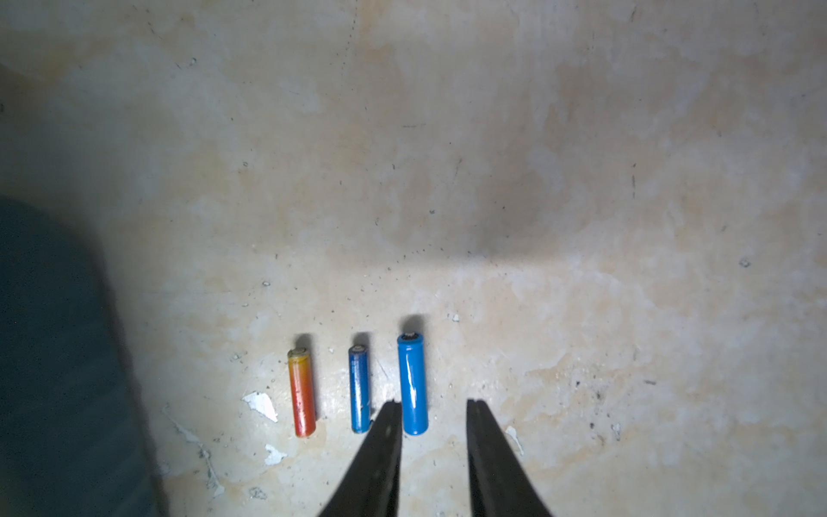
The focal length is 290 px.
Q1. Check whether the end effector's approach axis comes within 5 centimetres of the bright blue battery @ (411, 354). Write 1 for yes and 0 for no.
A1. 1

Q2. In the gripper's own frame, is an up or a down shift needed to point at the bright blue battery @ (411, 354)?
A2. down

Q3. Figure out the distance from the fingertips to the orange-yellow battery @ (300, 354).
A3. 8.1 centimetres

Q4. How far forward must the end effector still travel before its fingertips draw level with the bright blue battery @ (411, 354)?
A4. 4.8 centimetres

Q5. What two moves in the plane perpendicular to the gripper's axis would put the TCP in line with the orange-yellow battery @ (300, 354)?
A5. 6.3 centimetres left / 2.1 centimetres down

